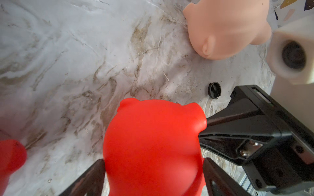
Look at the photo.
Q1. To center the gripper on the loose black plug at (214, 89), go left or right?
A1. Right.

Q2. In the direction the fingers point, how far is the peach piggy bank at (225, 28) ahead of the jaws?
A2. 110 millimeters.

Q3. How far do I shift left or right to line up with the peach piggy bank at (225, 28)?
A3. Right by 94 millimeters.

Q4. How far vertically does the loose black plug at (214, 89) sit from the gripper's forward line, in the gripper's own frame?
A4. Up by 2 millimeters.

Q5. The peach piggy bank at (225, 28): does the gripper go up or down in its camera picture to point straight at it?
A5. Up.

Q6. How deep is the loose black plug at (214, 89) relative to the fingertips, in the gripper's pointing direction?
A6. 161 millimeters.

